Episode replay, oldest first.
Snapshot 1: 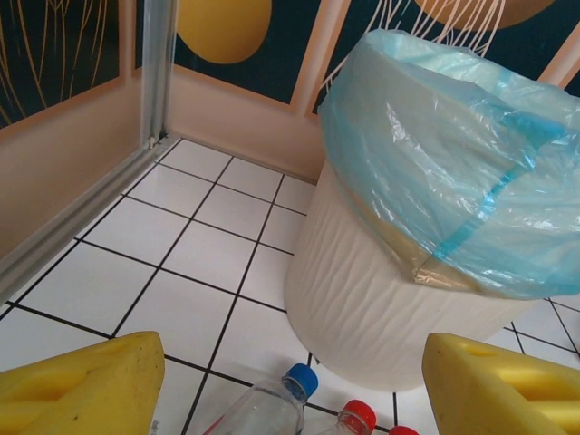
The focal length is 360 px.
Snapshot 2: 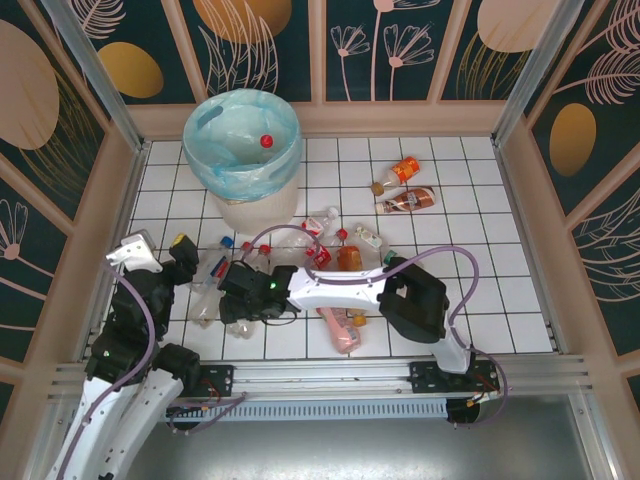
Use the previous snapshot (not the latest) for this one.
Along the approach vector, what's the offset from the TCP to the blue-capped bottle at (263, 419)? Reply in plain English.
Estimated 140 millimeters.

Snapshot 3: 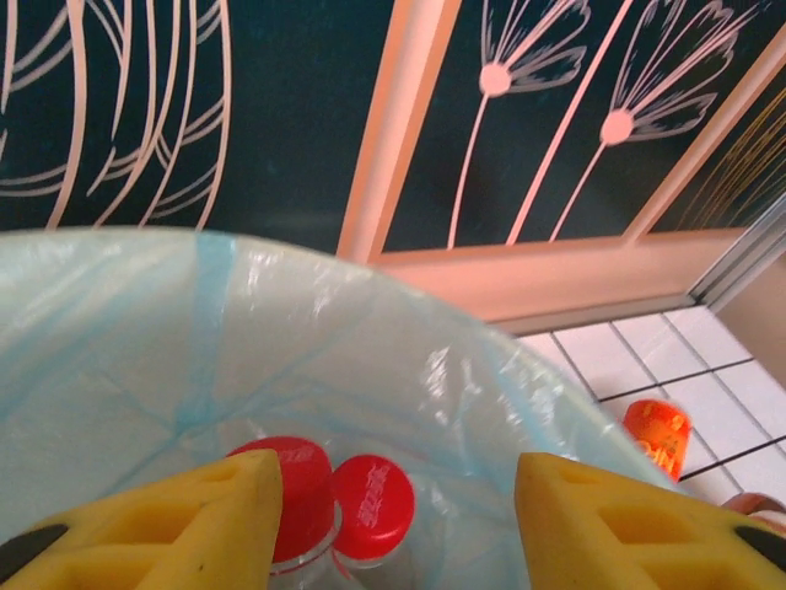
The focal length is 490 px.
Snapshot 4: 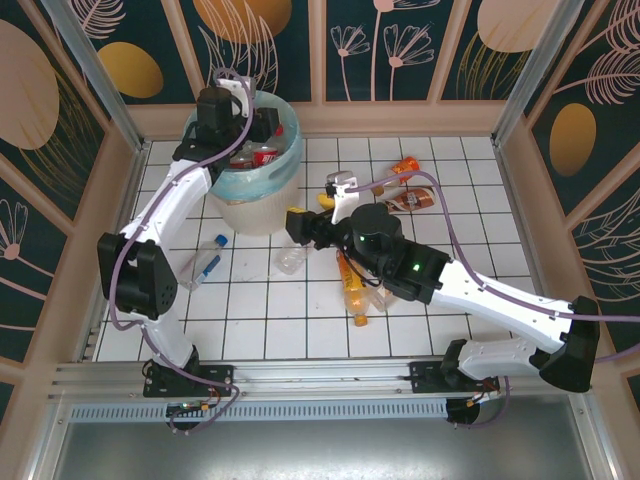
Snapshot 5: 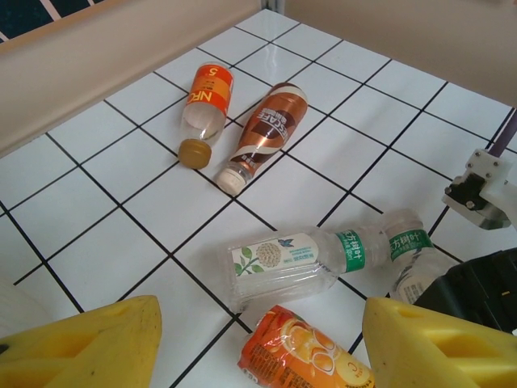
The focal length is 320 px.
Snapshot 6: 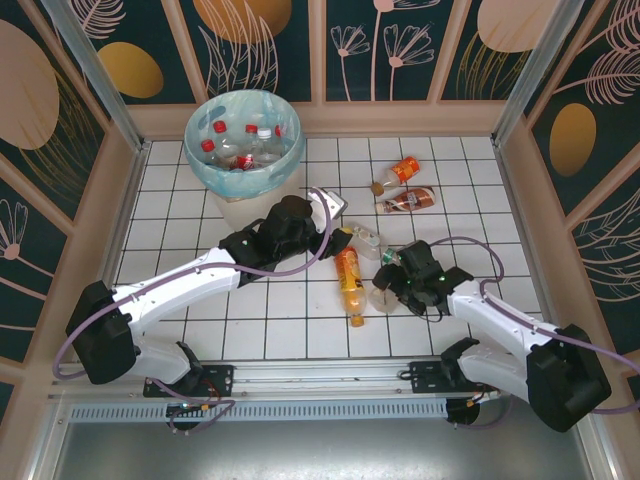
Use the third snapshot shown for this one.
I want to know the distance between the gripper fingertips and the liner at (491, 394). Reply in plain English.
The liner at (491, 394) is 51 millimeters away.

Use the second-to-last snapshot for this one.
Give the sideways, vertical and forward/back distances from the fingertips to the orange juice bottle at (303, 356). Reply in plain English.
Go 32 millimeters to the right, 138 millimeters down and 89 millimeters forward.

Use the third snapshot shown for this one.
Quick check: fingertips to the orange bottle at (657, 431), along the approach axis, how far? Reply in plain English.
Looks like 279 millimeters.

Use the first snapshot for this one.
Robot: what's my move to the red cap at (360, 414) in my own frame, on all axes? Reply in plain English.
Move 62 millimeters to the right, 225 millimeters down and 139 millimeters forward.

